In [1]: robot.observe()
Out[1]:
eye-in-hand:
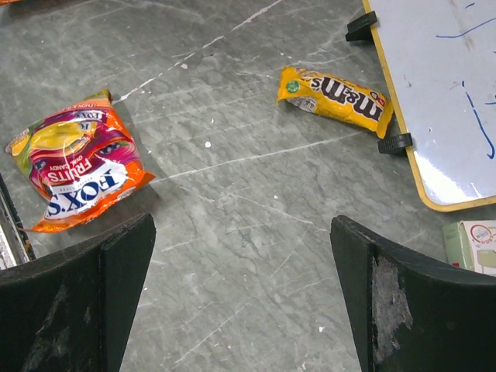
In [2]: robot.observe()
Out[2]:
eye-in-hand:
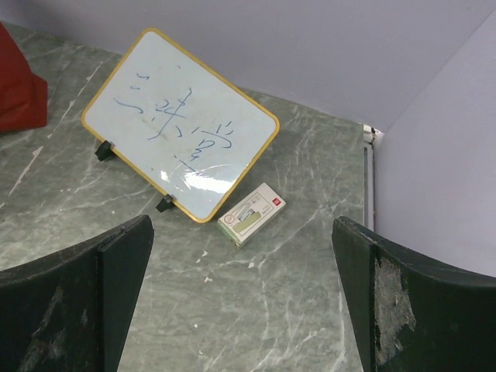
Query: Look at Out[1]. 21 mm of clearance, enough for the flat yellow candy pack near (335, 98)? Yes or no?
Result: no
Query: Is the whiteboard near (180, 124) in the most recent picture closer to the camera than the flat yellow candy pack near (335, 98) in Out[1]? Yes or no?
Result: no
